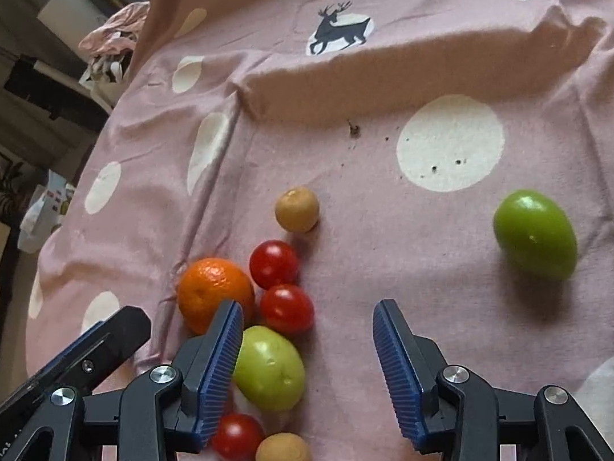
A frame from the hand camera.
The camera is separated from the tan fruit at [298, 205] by 20.4 centimeters.
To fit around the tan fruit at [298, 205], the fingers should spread 2.6 centimeters.
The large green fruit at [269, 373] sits 15.0 centimeters from the camera.
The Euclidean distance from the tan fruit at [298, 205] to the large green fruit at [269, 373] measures 9.6 centimeters.
